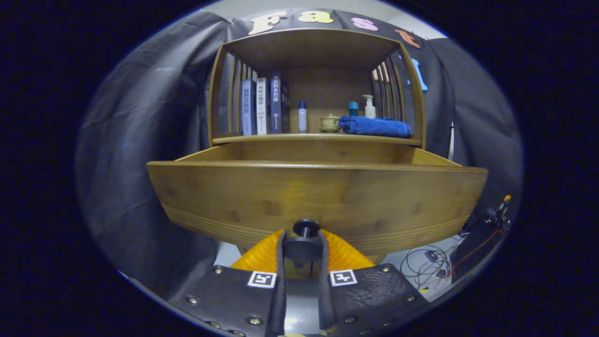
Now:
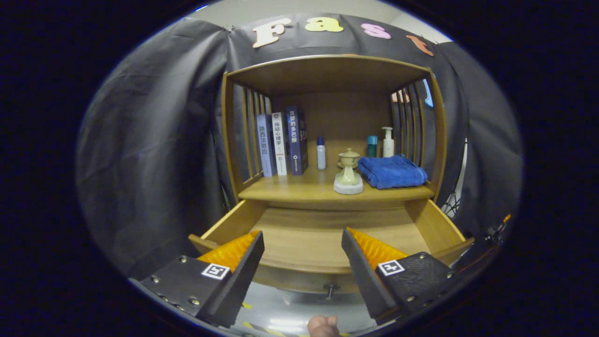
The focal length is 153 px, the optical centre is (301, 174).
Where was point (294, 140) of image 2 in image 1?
[275, 100]
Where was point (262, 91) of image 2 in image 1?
[251, 63]
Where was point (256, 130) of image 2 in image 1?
[241, 92]
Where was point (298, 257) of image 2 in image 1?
hidden
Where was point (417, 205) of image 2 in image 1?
[405, 160]
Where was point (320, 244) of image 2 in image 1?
hidden
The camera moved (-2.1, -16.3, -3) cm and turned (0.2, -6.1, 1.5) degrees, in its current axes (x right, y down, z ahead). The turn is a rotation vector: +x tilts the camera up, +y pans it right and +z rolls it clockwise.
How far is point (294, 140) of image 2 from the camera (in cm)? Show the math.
In image 1: (275, 100)
Lens distortion: too large to triangulate
Estimated depth: about 51.5 cm
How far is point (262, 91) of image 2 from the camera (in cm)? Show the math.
In image 1: (251, 63)
Lens distortion: too large to triangulate
Estimated depth: about 47.2 cm
